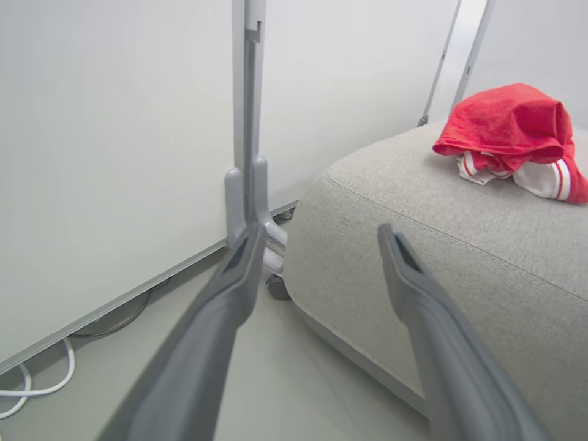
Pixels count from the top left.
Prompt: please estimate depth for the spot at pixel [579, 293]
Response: 24.0 cm

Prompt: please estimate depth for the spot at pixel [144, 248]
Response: 53.3 cm

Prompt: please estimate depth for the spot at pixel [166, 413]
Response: 5.6 cm

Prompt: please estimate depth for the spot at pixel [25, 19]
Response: 30.7 cm

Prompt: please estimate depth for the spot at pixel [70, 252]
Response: 44.5 cm

